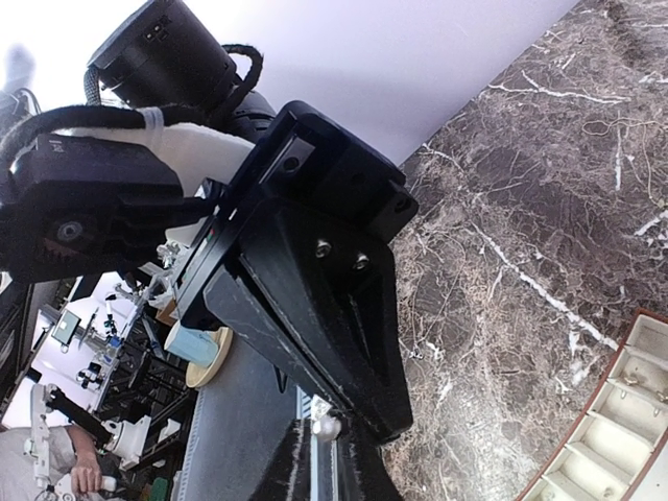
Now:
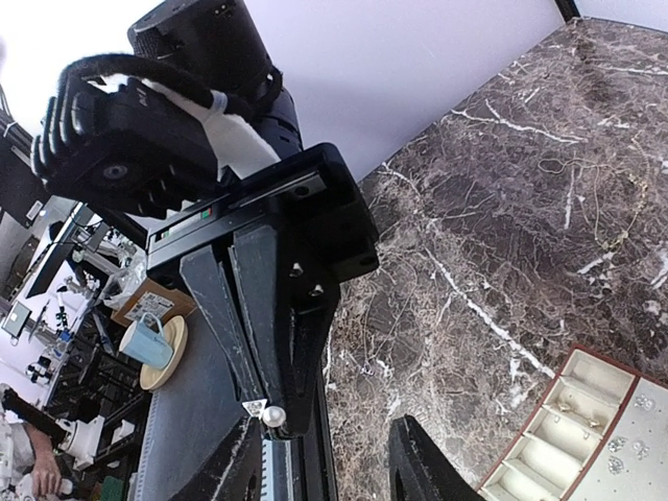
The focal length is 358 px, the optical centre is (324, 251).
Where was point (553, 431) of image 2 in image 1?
[619, 408]
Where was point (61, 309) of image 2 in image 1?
[109, 317]
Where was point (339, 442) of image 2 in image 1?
hidden
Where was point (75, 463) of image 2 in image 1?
[121, 464]
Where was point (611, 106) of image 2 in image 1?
[650, 63]
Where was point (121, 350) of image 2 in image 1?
[167, 349]
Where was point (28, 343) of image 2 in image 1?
[78, 350]
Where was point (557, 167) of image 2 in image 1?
[602, 128]
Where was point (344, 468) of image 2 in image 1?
[393, 459]
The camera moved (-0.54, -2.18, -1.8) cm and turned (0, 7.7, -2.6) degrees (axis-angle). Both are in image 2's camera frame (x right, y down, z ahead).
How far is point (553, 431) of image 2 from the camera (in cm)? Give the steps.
In image 1: (619, 408)
Lens distortion: too large to triangulate
Estimated depth ≈ 20.4 cm
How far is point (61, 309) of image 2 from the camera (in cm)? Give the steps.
In image 1: (109, 317)
Lens distortion: too large to triangulate
Estimated depth ≈ 277.9 cm
